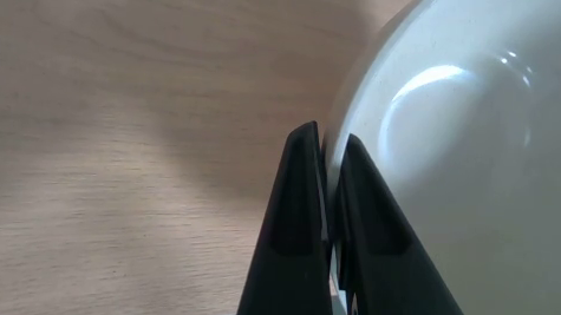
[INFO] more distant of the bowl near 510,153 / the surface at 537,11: the bowl near 510,153
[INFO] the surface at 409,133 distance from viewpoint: 16.5 cm
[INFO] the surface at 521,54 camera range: 15.6 cm
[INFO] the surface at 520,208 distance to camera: 17.3 cm
